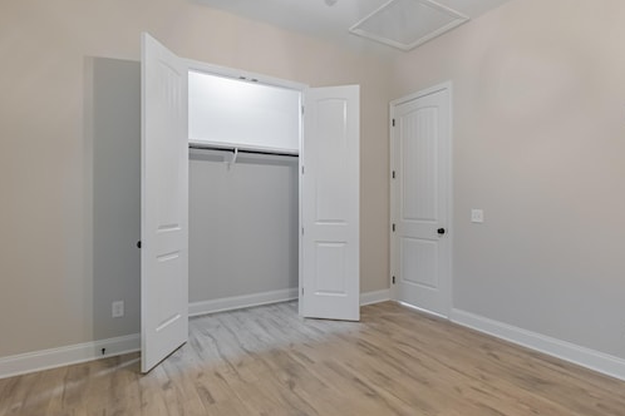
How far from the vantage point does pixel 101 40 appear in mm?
2840

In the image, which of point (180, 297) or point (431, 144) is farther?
point (431, 144)

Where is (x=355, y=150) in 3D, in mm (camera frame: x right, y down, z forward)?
(460, -593, 3589)

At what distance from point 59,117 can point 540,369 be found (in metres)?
3.97

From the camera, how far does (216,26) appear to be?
10.9ft

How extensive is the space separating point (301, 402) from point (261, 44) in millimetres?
3193

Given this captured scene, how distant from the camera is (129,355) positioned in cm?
287

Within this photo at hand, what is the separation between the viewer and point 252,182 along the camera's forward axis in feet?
13.8

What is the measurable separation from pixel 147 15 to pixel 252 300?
2996 mm

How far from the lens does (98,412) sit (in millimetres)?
2089

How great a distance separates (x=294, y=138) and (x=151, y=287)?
2.55 metres

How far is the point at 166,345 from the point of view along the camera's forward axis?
279 centimetres

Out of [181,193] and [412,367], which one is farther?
[181,193]

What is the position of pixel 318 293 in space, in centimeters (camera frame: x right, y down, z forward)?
(7, 90, 366)

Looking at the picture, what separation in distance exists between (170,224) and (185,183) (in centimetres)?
42

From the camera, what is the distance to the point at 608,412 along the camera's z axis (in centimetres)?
188

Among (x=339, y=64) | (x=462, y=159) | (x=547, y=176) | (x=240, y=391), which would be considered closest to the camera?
(x=240, y=391)

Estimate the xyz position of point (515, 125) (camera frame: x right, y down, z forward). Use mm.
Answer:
(1786, -723, 2928)

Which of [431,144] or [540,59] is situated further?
[431,144]

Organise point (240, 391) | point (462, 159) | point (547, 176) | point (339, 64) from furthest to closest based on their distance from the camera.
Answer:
point (339, 64) > point (462, 159) > point (547, 176) > point (240, 391)

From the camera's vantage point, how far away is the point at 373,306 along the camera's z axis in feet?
13.3

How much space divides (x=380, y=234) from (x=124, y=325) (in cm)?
275

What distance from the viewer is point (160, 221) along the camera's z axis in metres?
2.70
